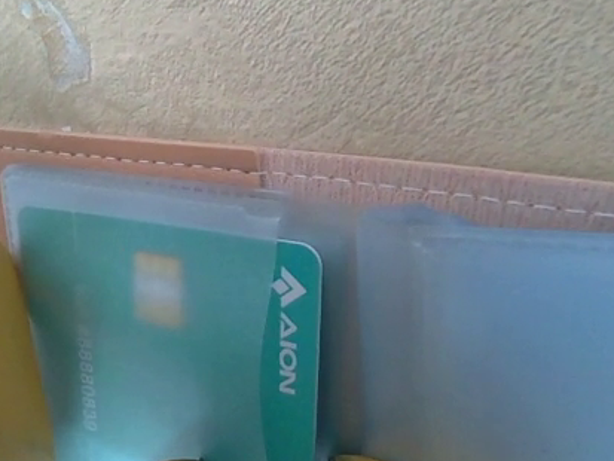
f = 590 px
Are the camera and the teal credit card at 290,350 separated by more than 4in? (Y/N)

N.

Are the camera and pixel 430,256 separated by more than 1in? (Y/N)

Y.

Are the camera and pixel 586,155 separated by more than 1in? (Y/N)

Y.

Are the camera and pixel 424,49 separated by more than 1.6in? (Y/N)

Y.

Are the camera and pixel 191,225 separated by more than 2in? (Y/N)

Y.

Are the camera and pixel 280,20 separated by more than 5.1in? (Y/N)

N.

